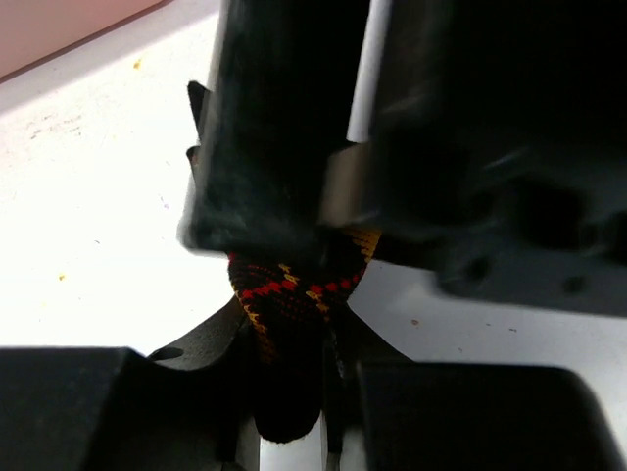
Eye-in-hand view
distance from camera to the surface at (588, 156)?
4.3 cm

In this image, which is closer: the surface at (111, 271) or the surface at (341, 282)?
the surface at (341, 282)

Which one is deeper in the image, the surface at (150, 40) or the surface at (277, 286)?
the surface at (150, 40)

